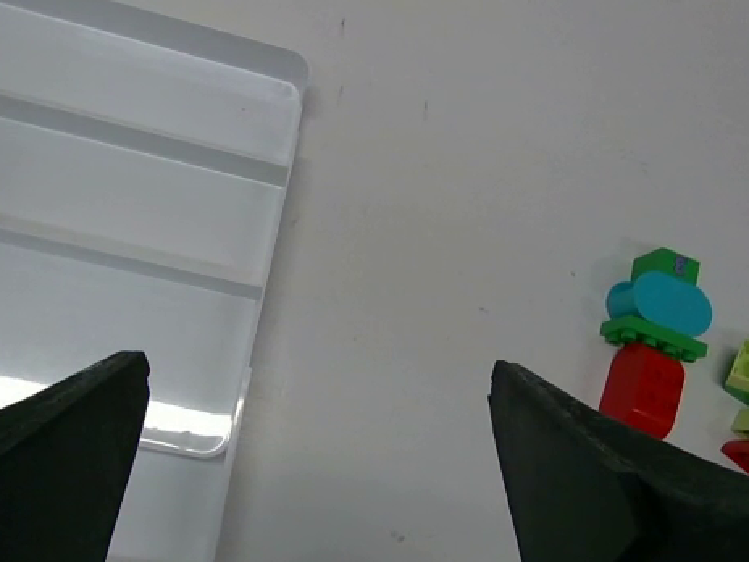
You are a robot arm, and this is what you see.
Operator: Suppose a toy car drives from the green lego at column 628, row 328 straight to the photo's left side. Does it have to cross the middle of the photo?
Robot: Yes
Operator: If I tell the robot to shift its gripper rightward in the camera frame, will that help it reach the green lego at column 628, row 328?
Robot: Yes
Operator: Would rotating the camera to the right push the white tray at column 58, row 162 further from the centre of view?
Robot: Yes
